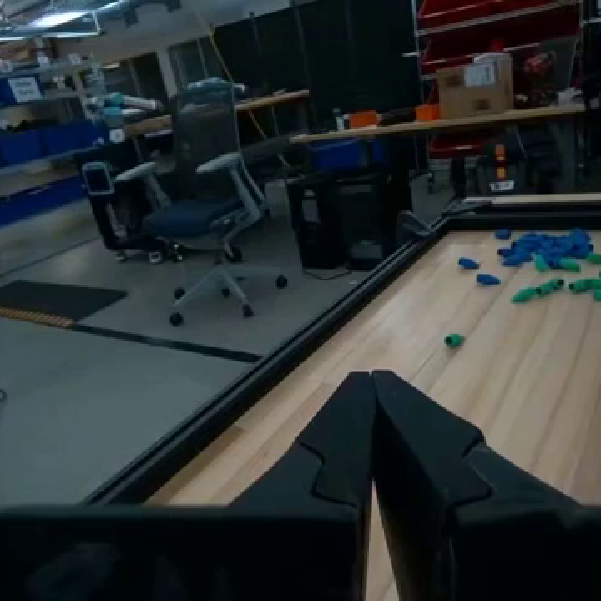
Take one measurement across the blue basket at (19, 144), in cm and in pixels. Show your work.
Real span ~ 35.2 cm
Edges: (0, 152), (40, 142)
Span in the image = sqrt((40 - 0)**2 + (152 - 142)**2) = 41 px
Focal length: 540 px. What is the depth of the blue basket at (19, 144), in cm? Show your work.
Distance = focal length * real span / span in the image = 540 * 35.2 / 41 = 463.6 cm
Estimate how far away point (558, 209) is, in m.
0.755
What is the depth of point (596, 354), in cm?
42.9
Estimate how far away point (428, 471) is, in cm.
6.9
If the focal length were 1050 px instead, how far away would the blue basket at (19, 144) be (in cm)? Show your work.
Distance = focal length * real span / span in the image = 1050 * 35.2 / 41 = 901.5 cm
